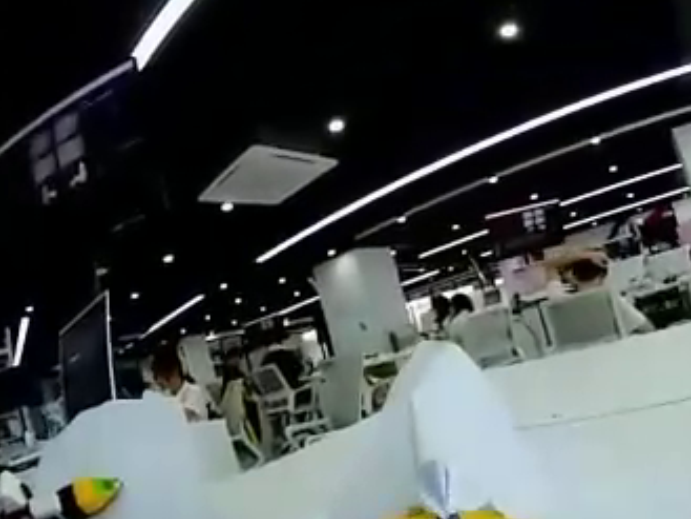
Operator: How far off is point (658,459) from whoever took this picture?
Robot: About 10.7 in from the camera.
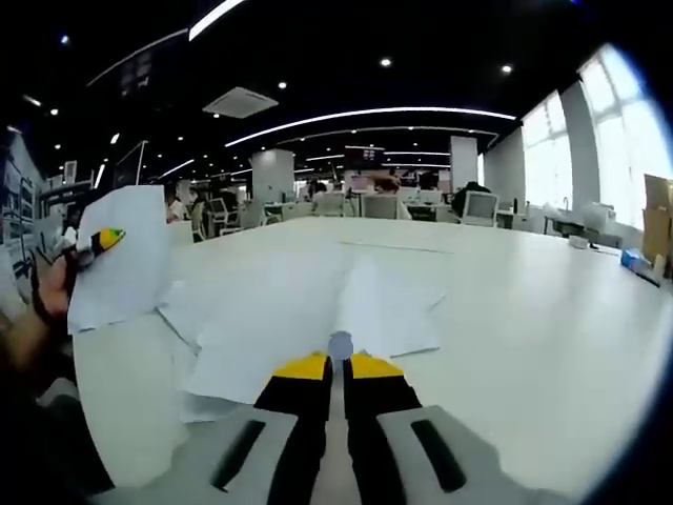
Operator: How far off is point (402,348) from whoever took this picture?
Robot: About 6.8 in from the camera.
